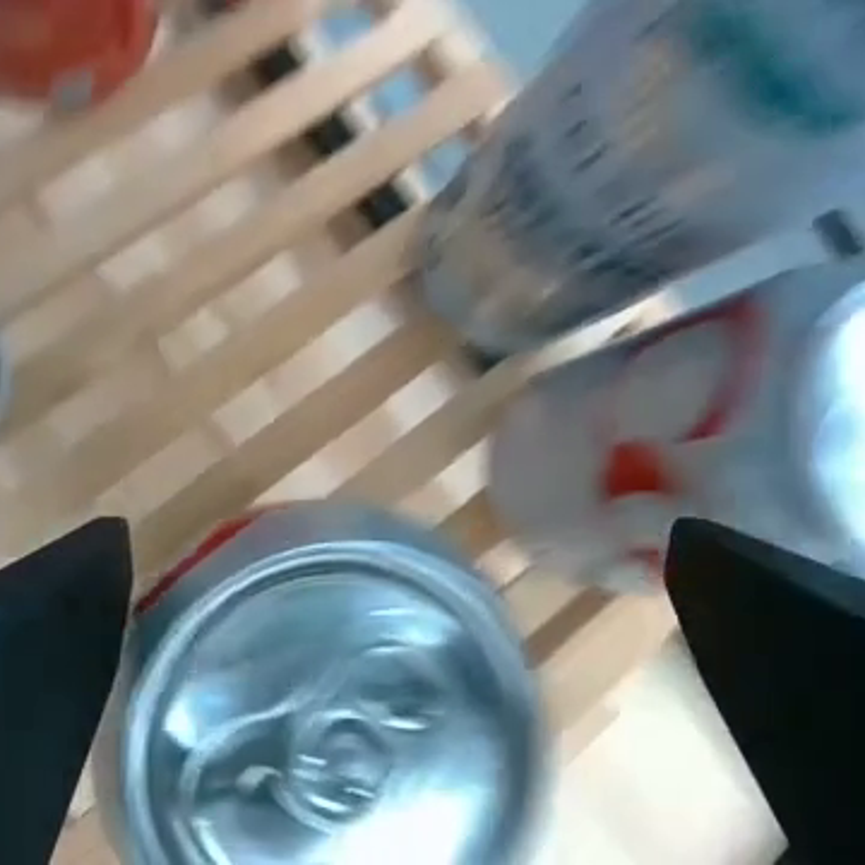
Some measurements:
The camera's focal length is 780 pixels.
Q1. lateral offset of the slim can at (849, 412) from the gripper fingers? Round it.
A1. right by 6 cm

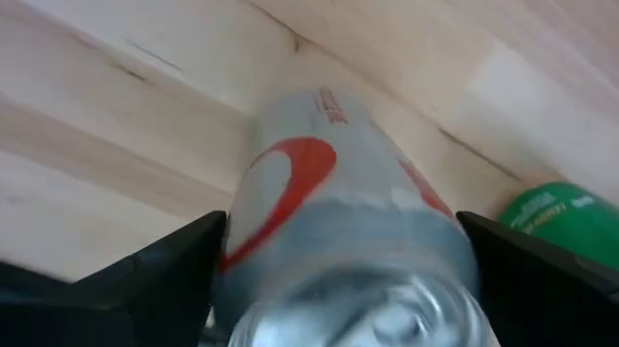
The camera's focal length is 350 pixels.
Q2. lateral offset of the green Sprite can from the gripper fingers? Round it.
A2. right by 11 cm

